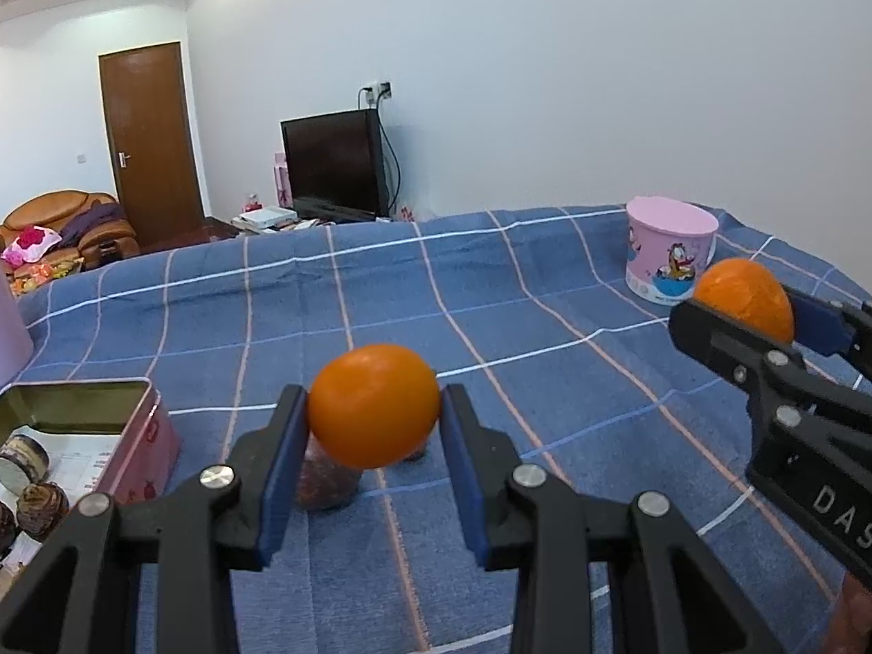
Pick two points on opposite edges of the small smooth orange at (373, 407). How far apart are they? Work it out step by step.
Real span ≈ 3.3 cm
Opposite edges: (359, 348), (388, 464)
Span in the image = √((388 - 359)² + (464 - 348)²) = 120 px
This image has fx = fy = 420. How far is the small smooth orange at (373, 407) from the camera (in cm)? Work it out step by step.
Distance = focal length × real span / span in the image = 420 × 3.3 / 120 = 11.6 cm
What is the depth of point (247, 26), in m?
2.409
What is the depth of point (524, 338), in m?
0.319
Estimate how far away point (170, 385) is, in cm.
30.0
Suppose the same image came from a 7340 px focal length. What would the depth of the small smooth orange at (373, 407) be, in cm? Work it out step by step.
Distance = focal length × real span / span in the image = 7340 × 3.3 / 120 = 201.8 cm
